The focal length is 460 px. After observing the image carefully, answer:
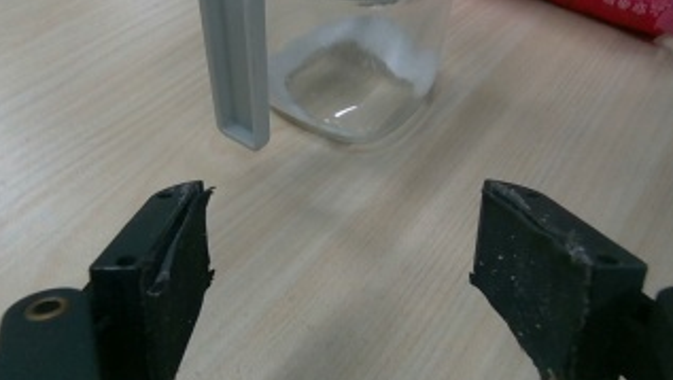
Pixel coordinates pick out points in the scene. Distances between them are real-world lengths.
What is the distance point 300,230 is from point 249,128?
0.042m

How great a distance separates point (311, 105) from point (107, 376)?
15.6 cm

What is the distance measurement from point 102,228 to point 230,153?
0.059 m

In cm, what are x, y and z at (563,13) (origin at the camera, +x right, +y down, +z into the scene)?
(13.1, -10.2, 27.2)

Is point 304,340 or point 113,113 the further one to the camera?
point 113,113

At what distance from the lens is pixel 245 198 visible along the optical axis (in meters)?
0.180

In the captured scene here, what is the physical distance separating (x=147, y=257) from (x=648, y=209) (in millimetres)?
185

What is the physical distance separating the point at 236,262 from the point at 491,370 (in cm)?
8.8

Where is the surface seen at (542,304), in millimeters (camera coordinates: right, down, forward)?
(35, 20, 82)

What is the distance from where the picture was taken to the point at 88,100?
217 millimetres

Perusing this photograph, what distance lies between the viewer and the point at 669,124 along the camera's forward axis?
21.3 centimetres

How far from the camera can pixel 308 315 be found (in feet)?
0.492

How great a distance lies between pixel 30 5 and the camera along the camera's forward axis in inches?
10.88

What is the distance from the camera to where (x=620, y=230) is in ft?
0.573

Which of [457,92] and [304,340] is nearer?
[304,340]

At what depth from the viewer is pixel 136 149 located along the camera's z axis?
0.196m

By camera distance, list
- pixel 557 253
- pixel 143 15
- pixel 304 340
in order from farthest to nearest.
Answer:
pixel 143 15 > pixel 304 340 > pixel 557 253

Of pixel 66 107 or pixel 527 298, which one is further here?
pixel 66 107

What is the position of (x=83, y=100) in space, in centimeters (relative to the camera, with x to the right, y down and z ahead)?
(-12.4, -4.4, 21.7)

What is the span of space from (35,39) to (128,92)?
0.085m

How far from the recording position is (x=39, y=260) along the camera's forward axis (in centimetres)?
16.0

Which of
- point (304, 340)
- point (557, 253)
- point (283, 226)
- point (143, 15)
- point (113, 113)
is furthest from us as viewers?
point (143, 15)

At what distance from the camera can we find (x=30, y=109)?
0.697 ft
